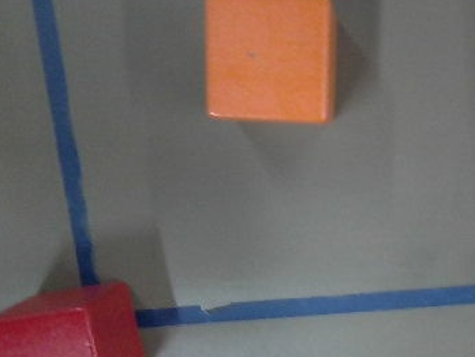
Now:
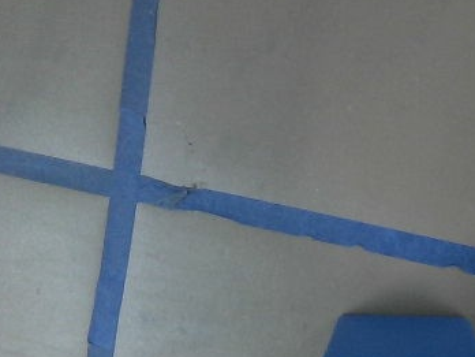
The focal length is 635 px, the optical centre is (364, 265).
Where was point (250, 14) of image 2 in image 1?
out of view
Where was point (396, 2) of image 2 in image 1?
out of view
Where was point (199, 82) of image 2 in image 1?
out of view
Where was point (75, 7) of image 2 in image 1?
out of view
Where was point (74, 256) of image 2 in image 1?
out of view
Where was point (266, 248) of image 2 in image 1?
out of view
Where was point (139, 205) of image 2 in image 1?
out of view
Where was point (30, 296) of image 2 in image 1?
out of view
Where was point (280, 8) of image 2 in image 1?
out of view
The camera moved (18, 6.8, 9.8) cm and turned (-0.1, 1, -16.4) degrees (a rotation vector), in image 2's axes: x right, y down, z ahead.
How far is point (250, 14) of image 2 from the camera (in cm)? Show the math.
In image 1: out of view, so can't triangulate
Estimated depth: about 21.6 cm
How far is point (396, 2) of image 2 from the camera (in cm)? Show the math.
In image 1: out of view, so can't triangulate
Estimated depth: about 21.3 cm
